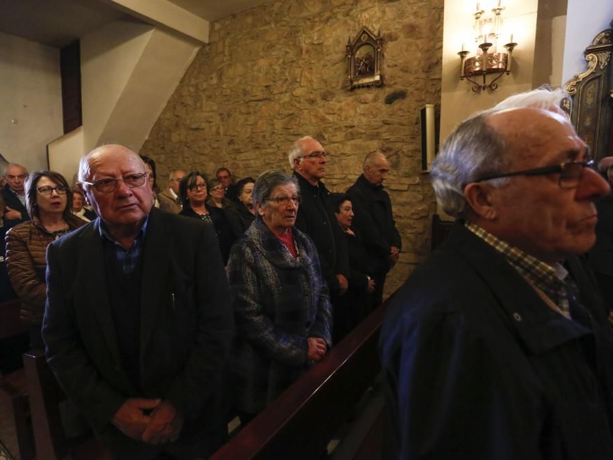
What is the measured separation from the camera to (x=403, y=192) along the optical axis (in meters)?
4.24

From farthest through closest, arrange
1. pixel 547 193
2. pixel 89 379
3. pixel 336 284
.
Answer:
pixel 336 284
pixel 89 379
pixel 547 193

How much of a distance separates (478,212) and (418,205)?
3.46m

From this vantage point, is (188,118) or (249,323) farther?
(188,118)

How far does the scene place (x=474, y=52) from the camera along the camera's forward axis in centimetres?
337

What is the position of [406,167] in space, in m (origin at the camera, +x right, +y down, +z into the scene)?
(1.19, -0.75, 4.18)

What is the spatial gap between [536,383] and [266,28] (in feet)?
18.4

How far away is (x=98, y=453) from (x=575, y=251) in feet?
6.25

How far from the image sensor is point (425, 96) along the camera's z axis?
401 centimetres

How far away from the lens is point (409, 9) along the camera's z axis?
4.00 meters

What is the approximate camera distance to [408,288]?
2.66 feet

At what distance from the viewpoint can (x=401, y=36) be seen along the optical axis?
408 cm

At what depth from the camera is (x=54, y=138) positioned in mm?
6233

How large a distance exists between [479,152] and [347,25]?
4358mm

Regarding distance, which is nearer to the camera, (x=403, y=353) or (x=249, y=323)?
(x=403, y=353)

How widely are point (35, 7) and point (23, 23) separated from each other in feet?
2.18

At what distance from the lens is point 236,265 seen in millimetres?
1602

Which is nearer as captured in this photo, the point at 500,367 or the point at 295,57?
the point at 500,367

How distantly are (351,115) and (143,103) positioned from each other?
3.70 metres

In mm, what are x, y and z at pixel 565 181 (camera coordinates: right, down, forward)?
(560, -104, 761)

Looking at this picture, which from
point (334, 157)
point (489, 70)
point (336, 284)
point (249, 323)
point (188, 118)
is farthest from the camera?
point (188, 118)

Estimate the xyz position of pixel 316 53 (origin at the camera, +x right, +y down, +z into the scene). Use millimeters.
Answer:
(128, -2380, 4705)

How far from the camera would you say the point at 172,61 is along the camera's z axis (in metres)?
5.70
